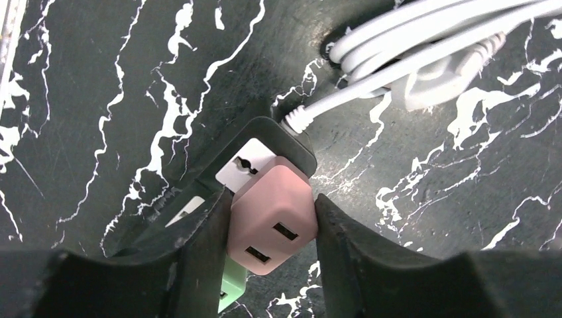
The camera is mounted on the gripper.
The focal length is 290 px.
The picture puts the pink plug at 272,222 at a depth of 117 millimeters.
Between the spot at pixel 120,50 and the spot at pixel 51,223, the object deeper in the scene is the spot at pixel 51,223.
The range from the camera to the green plug at 230,286 is 141 millimeters.
The range from the camera to the dark socket strip at 246,165 is 148 millimeters.
From the viewpoint of this photo, the spot at pixel 418,78 is 136 millimeters away.
